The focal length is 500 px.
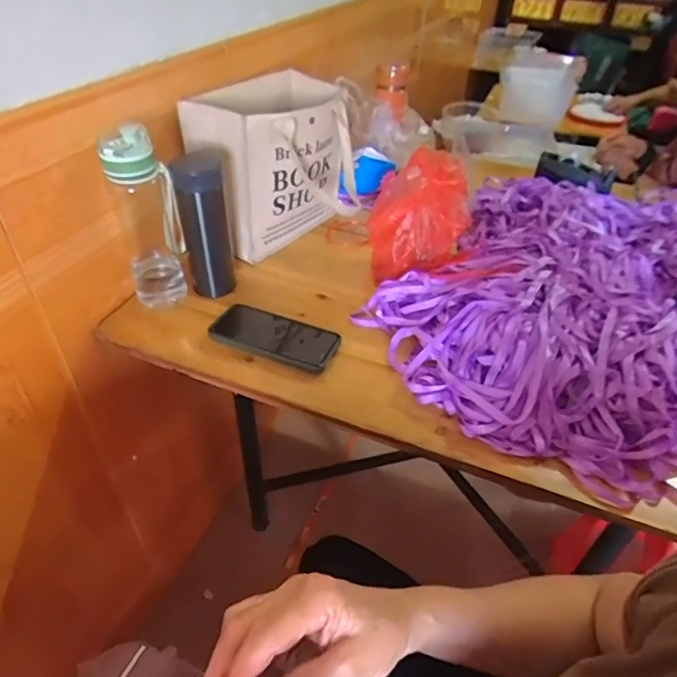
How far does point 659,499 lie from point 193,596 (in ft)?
3.233

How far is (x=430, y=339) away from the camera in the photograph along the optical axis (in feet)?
2.066

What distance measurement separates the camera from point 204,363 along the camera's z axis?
63.9 cm

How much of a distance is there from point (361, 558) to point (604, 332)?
46.0 cm

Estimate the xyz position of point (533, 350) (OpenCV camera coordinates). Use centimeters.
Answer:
(21.2, 1.3, 54.8)

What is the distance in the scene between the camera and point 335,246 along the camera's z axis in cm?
85.8

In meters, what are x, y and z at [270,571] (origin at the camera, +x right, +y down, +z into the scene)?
(-0.169, 0.579, 1.256)

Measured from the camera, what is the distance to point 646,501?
1.671 ft

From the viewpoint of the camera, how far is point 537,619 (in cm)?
38.2

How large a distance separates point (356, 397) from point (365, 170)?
55.9 centimetres

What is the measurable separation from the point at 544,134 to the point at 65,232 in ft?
6.998

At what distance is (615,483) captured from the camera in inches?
20.43

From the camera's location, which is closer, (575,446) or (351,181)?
(575,446)

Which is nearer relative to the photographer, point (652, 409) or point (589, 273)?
point (652, 409)

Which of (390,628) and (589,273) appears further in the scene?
(589,273)

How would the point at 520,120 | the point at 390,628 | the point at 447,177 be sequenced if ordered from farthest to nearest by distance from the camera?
1. the point at 520,120
2. the point at 447,177
3. the point at 390,628

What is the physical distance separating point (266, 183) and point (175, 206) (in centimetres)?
15.2

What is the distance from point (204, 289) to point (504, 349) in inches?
17.12

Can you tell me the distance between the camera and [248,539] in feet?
4.084

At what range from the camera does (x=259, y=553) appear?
4.110 feet

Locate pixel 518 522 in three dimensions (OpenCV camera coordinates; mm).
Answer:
(394, 403, 1102)

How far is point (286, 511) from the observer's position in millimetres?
1292

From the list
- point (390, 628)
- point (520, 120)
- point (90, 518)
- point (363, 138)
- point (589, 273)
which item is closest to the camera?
point (390, 628)
